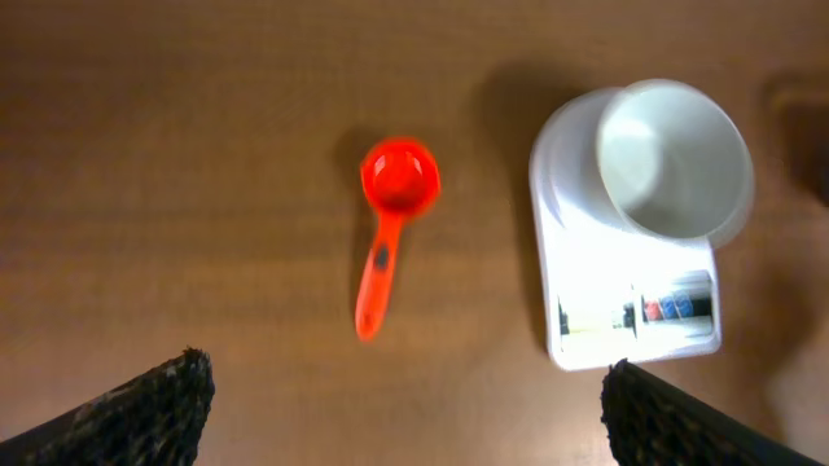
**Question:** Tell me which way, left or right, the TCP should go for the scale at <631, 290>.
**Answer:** right

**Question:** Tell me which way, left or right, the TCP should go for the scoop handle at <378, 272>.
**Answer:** left

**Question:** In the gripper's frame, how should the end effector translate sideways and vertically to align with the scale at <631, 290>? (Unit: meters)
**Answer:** 0.176 m right, 0.119 m down

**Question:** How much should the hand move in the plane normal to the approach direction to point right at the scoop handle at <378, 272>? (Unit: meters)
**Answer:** 0.027 m left, 0.094 m down

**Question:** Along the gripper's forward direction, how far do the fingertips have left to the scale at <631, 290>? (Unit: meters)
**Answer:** 0.215 m

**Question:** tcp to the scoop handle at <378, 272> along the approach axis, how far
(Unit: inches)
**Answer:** 8.0 in

